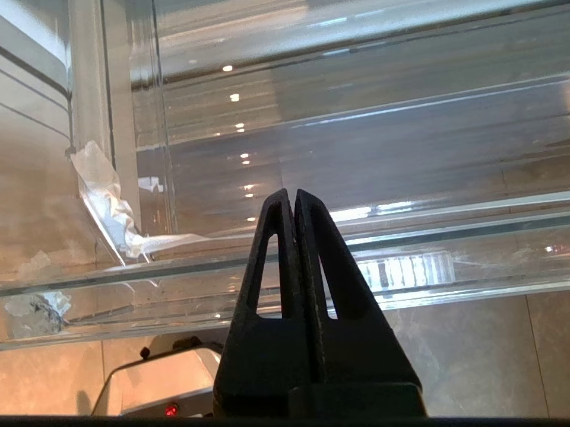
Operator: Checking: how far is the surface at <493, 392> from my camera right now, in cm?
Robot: The surface at <493, 392> sits about 102.9 centimetres away.
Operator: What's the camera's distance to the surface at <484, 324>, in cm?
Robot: 103.5 centimetres or so.
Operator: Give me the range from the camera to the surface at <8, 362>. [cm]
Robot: Approximately 118.2 centimetres.
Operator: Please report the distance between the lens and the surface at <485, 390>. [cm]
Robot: The camera is 103.2 centimetres from the surface at <485, 390>.
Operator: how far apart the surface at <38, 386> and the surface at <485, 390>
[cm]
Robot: 129.4 centimetres
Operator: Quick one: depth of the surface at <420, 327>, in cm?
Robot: The surface at <420, 327> sits about 105.8 centimetres away.
